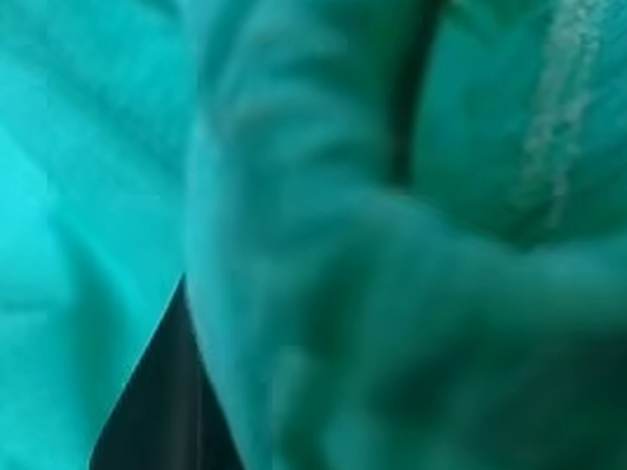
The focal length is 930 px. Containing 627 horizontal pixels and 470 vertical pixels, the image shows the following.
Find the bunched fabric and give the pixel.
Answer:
[34,64]

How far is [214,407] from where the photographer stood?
0.209 ft

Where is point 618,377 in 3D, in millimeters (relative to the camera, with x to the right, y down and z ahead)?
(26, 12, 85)

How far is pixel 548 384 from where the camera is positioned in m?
0.08

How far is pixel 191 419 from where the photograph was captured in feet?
0.21

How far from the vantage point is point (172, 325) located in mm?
68

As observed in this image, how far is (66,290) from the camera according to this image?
0.11 m

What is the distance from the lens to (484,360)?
0.236 ft

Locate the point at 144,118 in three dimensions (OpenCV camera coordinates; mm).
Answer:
(-17, -12, 94)

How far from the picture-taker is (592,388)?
0.08 metres

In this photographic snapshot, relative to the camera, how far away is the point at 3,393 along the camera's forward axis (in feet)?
0.33
